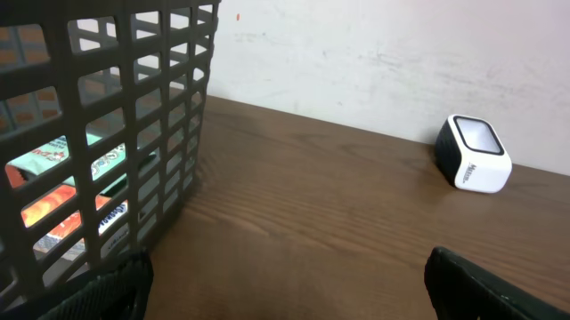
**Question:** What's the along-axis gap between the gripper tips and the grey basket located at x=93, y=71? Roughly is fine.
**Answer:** 6 cm.

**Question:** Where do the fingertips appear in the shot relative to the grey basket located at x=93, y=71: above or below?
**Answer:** Below.

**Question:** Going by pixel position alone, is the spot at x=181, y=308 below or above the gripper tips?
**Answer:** Below.

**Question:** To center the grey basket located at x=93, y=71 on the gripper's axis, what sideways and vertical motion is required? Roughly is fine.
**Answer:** 8 cm left / 5 cm up.

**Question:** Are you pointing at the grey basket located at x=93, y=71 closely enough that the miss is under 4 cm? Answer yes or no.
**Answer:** No.

